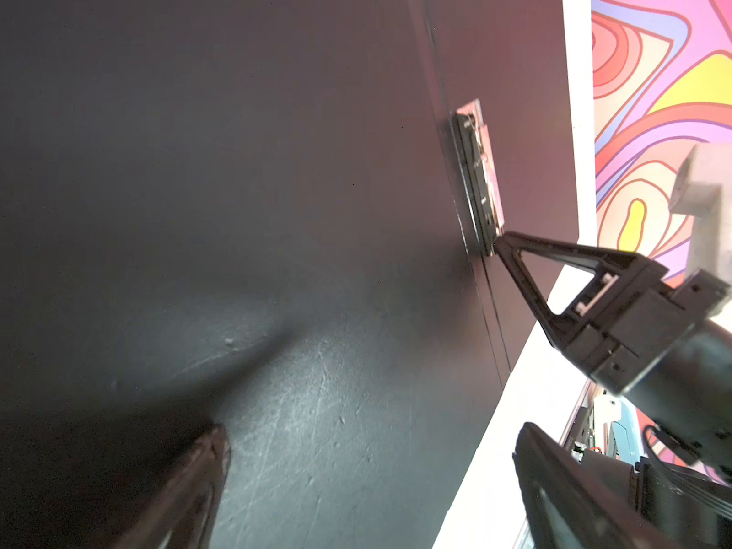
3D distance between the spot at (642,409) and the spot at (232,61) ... 25cm
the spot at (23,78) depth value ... 7cm
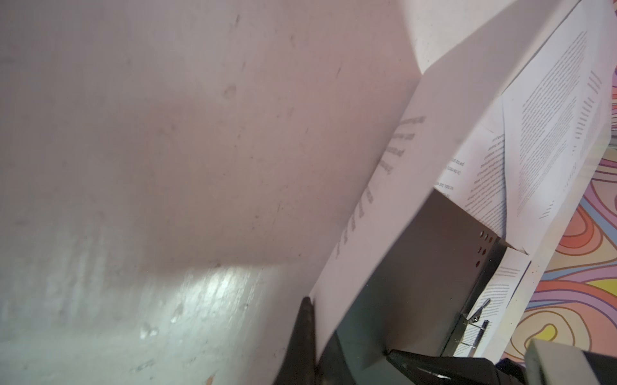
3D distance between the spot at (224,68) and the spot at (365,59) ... 6cm
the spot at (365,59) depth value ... 10cm
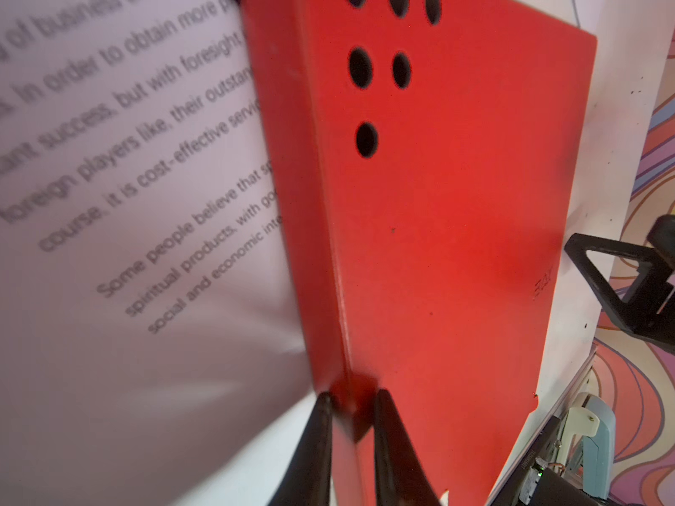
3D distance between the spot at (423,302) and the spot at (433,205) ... 3cm
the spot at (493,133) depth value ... 11cm
